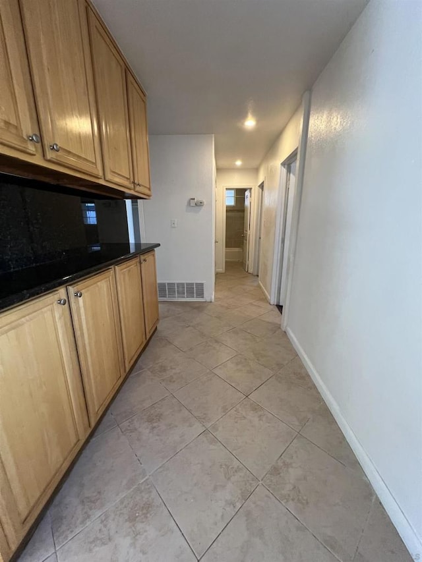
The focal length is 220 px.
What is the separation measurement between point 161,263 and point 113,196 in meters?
1.42

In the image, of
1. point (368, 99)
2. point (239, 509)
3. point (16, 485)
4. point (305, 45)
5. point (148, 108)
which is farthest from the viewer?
point (148, 108)

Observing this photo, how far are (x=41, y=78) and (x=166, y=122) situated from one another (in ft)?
6.75

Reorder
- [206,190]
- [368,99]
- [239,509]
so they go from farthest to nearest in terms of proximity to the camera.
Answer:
[206,190] > [368,99] > [239,509]

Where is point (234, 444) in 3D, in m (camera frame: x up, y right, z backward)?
(-0.94, 0.13, -1.27)

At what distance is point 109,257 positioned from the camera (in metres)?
1.51

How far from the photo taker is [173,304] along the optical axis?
348 cm

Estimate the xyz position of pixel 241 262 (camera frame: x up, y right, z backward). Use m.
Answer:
(0.60, 0.99, -7.21)

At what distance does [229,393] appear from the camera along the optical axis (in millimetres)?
1658

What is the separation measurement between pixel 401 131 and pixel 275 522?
5.77ft

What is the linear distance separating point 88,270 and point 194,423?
112cm

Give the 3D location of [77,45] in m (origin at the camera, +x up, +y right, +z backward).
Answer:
(1.24, -0.70, -1.17)

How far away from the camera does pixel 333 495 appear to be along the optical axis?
40.6 inches

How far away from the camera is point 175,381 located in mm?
1786

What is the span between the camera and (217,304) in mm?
3502

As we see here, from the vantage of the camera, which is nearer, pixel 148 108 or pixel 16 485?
pixel 16 485

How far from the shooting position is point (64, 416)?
3.35ft

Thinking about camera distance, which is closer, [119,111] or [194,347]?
[119,111]

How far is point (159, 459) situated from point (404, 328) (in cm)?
135

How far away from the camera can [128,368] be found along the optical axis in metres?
1.73

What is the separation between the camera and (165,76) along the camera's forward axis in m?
1.84

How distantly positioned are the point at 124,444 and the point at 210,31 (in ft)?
8.32

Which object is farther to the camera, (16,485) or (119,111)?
(119,111)
